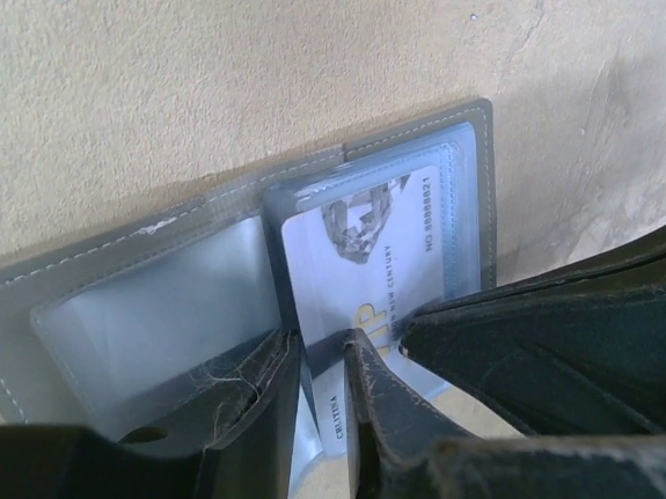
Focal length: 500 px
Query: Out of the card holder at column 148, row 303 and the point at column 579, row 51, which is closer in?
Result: The card holder at column 148, row 303 and the point at column 579, row 51 differ in depth, and the closer of them is the card holder at column 148, row 303.
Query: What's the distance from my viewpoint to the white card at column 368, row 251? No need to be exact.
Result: The white card at column 368, row 251 appears at a camera distance of 15 centimetres.
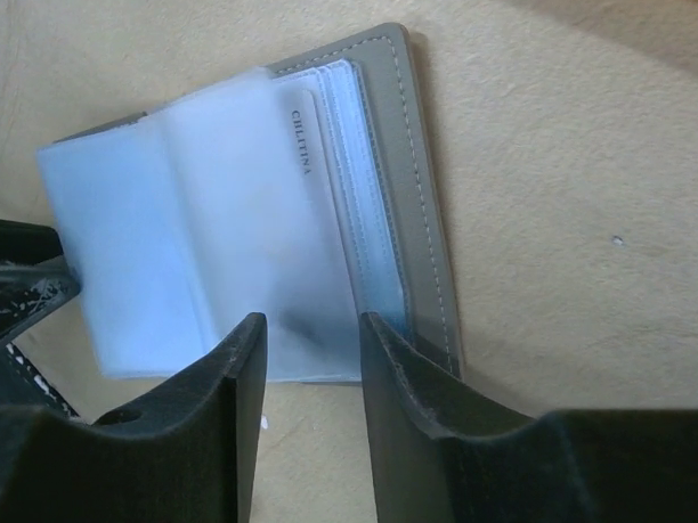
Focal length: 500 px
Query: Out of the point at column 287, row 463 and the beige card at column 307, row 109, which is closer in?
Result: The point at column 287, row 463 and the beige card at column 307, row 109 differ in depth, and the closer of them is the beige card at column 307, row 109.
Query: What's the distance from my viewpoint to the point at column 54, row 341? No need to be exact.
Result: The point at column 54, row 341 appears at a camera distance of 25 centimetres.
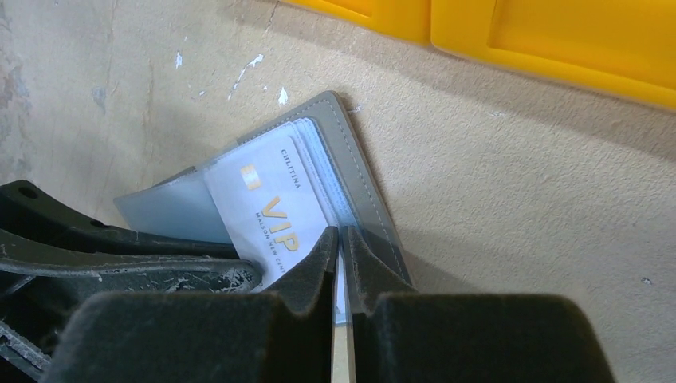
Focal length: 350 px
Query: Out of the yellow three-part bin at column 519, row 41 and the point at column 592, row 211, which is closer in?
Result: The yellow three-part bin at column 519, row 41 and the point at column 592, row 211 differ in depth, and the closer of them is the yellow three-part bin at column 519, row 41.
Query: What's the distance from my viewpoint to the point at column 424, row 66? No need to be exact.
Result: The point at column 424, row 66 appears at a camera distance of 13 centimetres.
